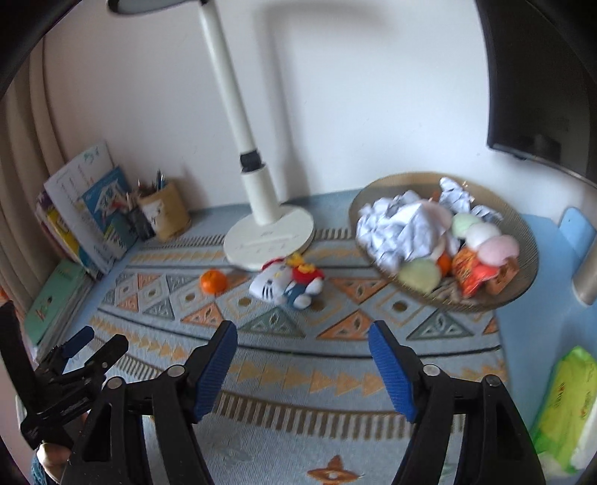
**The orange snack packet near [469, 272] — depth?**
Roughly 20.3 centimeters.

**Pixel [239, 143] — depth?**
Roughly 31.0 centimeters.

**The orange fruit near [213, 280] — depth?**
Roughly 32.6 centimeters.

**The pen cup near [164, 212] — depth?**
Roughly 43.9 centimeters.

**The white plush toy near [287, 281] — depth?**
Roughly 27.8 centimeters.

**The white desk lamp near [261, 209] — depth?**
Roughly 38.6 centimeters.

